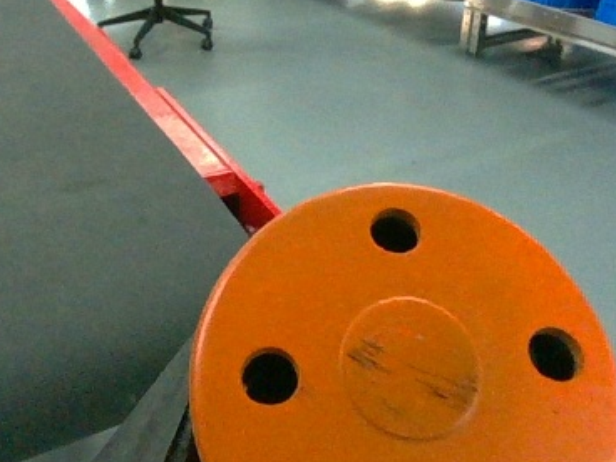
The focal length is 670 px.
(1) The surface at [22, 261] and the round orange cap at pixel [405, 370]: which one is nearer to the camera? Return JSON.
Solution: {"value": "round orange cap at pixel [405, 370]"}
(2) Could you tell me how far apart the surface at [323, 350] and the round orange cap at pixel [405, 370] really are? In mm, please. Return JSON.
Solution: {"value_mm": 8}
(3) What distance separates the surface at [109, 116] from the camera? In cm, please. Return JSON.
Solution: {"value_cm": 69.8}
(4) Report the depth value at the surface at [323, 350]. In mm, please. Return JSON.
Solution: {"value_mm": 68}
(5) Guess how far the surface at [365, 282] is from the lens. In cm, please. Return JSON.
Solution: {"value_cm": 7.0}
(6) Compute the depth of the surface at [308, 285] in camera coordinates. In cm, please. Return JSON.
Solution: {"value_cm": 7.0}
